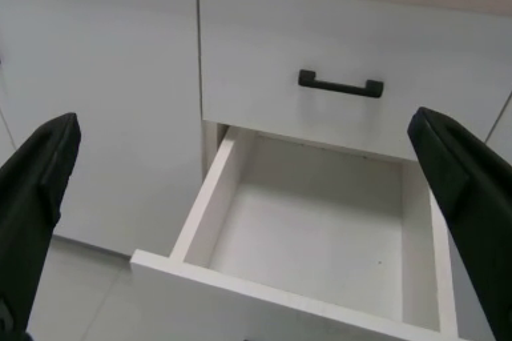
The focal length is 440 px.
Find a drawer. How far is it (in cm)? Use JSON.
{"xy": [447, 55], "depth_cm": 49.1}
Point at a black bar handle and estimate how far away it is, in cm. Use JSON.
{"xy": [373, 91], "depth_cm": 52.4}
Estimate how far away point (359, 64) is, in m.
0.527
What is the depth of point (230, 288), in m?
0.449
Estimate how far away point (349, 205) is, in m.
0.754
